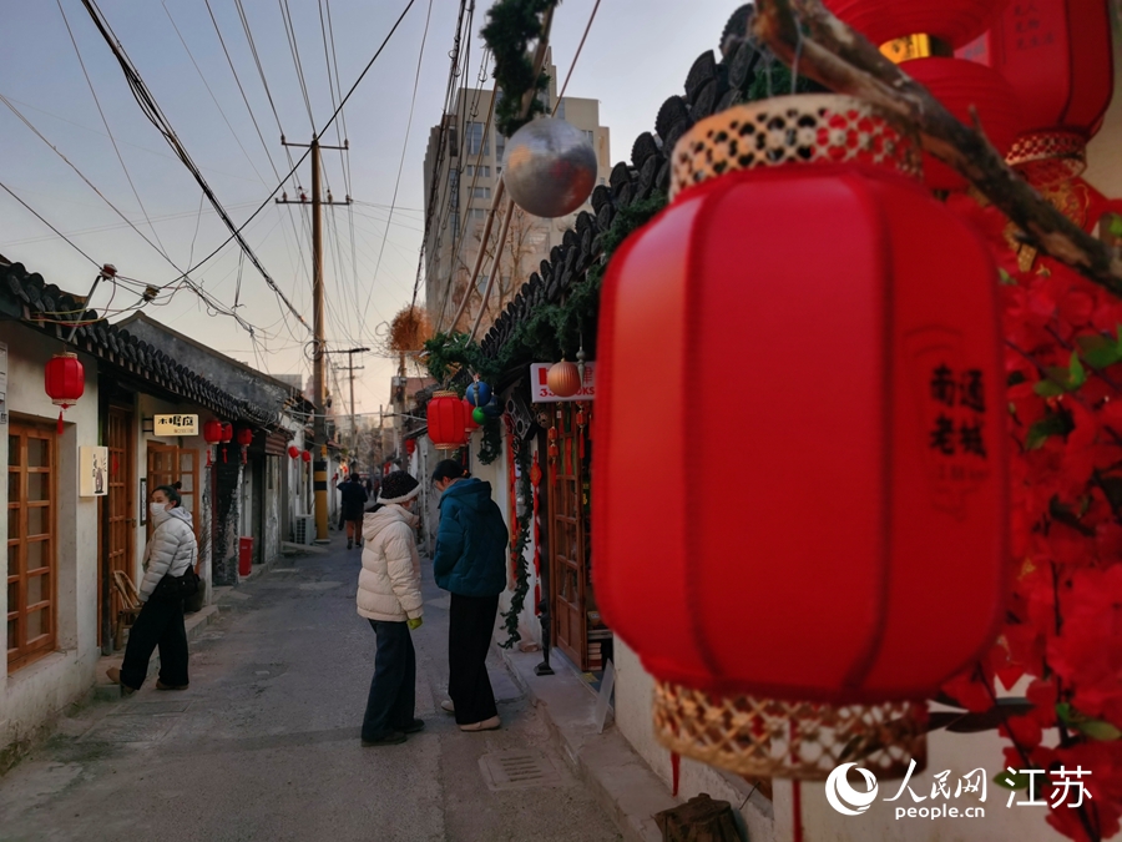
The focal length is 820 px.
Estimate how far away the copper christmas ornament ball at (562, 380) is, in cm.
591.0
